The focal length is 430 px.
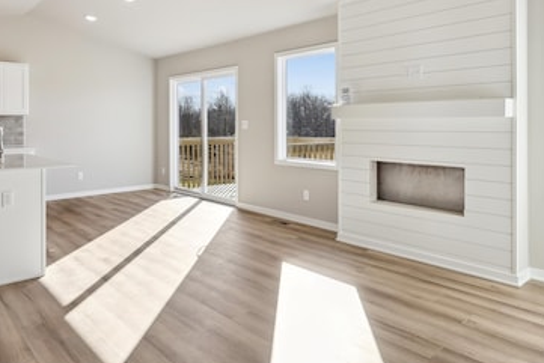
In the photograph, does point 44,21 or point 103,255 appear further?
point 44,21

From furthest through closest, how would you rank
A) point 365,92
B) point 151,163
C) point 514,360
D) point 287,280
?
point 151,163 > point 365,92 > point 287,280 > point 514,360

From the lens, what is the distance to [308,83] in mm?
5510

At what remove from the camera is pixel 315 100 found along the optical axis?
5443mm

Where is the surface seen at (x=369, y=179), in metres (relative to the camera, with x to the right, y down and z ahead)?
(0.96, -0.04, 4.60)

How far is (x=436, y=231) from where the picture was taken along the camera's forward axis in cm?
417

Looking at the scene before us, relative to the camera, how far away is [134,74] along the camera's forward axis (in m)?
7.50

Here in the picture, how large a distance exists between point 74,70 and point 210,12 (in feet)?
9.68

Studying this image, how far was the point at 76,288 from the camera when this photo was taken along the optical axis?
128 inches

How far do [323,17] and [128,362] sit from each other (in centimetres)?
417

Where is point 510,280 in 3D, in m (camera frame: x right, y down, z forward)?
(1.82, 0.74, 3.80)

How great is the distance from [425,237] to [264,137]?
8.24 ft

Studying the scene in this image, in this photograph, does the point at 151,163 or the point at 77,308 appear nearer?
the point at 77,308

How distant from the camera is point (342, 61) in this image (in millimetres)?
4633

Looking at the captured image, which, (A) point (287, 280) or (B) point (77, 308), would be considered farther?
(A) point (287, 280)

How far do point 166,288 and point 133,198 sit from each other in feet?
12.8

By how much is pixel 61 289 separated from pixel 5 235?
2.08ft

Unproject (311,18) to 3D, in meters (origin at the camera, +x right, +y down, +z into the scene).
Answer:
(0.46, -1.96, 5.13)

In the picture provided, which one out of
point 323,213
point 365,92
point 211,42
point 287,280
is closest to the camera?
point 287,280

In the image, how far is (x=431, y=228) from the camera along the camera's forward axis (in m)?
4.19

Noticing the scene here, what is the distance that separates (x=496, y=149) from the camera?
3771 mm

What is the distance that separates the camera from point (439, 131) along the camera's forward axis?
404 cm

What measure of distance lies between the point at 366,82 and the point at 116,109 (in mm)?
4699
